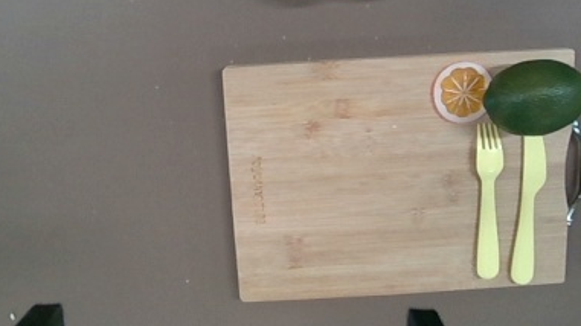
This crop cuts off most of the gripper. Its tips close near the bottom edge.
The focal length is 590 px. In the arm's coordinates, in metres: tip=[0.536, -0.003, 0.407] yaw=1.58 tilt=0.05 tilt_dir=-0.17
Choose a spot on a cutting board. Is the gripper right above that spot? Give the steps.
Cutting board: pixel (356, 183)
Where the gripper would land: (267, 104)
Offset right in the image ≈ 0.083 m
Offset up in the image ≈ -0.079 m
Image right, in the arm's axes = (cos(yaw), sin(yaw)) = (cos(1.58), sin(1.58)) = (-0.009, 1.000)
Image up, in the arm's axes = (-sin(yaw), cos(yaw)) = (-1.000, -0.009)
Move = offset right · image right + offset up · image up = 0.083 · (-0.009, 1.000) + (-0.079) · (-1.000, -0.009) = (0.078, 0.084) m
New position = tip + move = (0.536, -0.003) + (0.078, 0.084) = (0.614, 0.081) m
Length of the move = √(0.078² + 0.084²) = 0.115 m
Lined up (within 0.02 m)? 0.115 ≥ 0.02, so no
